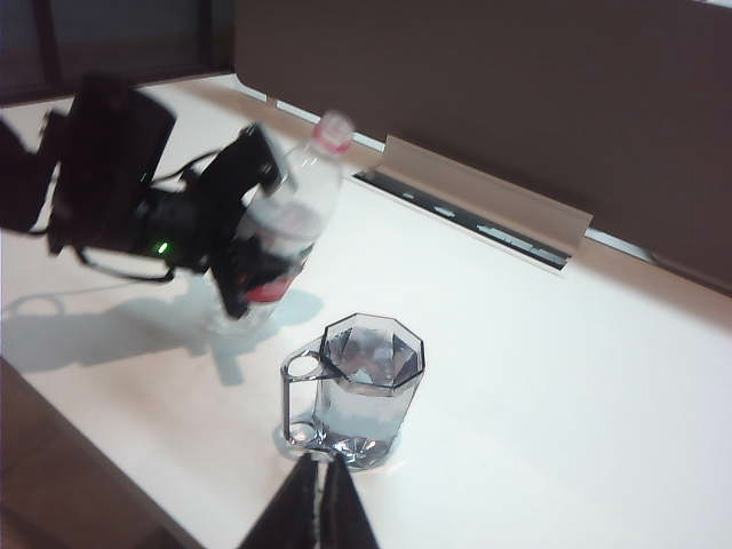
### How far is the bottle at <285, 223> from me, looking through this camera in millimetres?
417 millimeters

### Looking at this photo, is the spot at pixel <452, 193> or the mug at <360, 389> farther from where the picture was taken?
The spot at pixel <452, 193>

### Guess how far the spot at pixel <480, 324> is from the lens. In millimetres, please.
610 millimeters

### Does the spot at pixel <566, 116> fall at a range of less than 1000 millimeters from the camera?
Yep

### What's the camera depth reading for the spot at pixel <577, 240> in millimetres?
808 millimeters

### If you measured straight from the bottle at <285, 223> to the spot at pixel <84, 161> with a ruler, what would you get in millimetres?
145 millimeters

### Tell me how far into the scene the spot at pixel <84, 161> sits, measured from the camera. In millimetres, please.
335 millimeters

